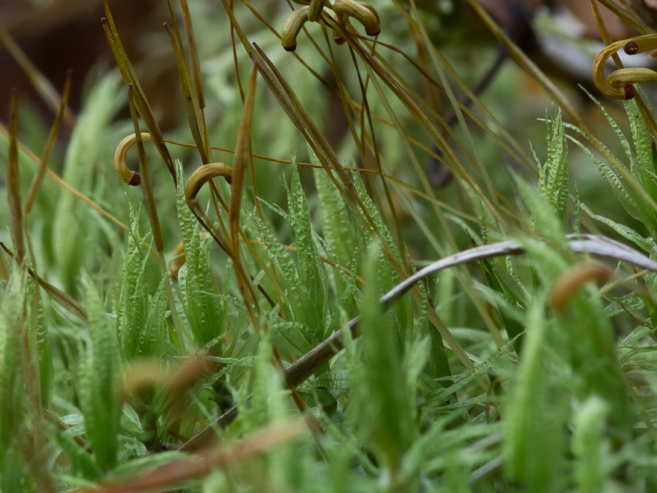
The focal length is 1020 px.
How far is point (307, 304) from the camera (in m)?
0.038
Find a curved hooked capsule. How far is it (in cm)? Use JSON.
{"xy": [631, 72], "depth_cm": 3.8}
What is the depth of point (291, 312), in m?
0.038
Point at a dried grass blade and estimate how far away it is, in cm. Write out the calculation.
Location: (446, 263)
Edge pixels: (180, 449), (645, 254)
Apparent size = sqrt((645 - 180)**2 + (449 - 254)**2) = 504 px
Actual size ~ 1.7 cm
Distance from the camera = focal length * actual size / apparent size = 1020 * 1.7 / 504 = 3.4 cm
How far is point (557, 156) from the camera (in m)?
0.038
